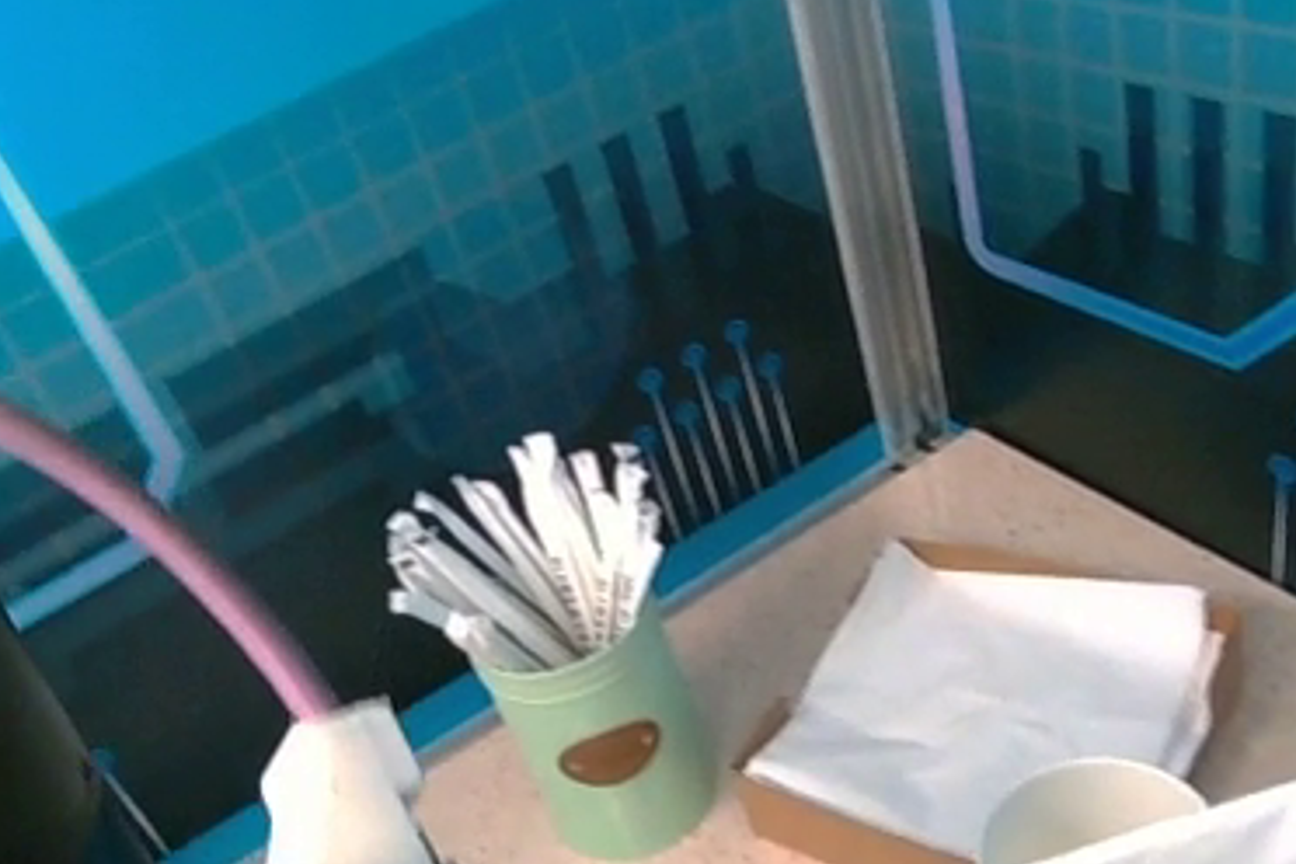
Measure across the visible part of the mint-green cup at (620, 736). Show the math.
Real span ≈ 9.8 cm
Edges: (533, 774), (694, 706)
Span in the image = √((694 - 533)² + (774 - 706)²) = 175 px
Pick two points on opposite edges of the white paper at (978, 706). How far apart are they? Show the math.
Real span ≈ 21.5 cm
Edges: (809, 682), (1198, 739)
Span in the image = √((1198 - 809)² + (739 - 682)²) = 393 px
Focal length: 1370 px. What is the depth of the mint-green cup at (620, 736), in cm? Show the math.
Distance = focal length × real span / span in the image = 1370 × 9.8 / 175 = 76.7 cm
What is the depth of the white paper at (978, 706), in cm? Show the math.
Distance = focal length × real span / span in the image = 1370 × 21.5 / 393 = 74.9 cm
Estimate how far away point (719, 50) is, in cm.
86.7
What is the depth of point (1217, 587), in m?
0.83
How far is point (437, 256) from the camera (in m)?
0.84
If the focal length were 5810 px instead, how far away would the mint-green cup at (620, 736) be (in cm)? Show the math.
Distance = focal length × real span / span in the image = 5810 × 9.8 / 175 = 325.4 cm
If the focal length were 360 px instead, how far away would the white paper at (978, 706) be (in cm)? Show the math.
Distance = focal length × real span / span in the image = 360 × 21.5 / 393 = 19.7 cm
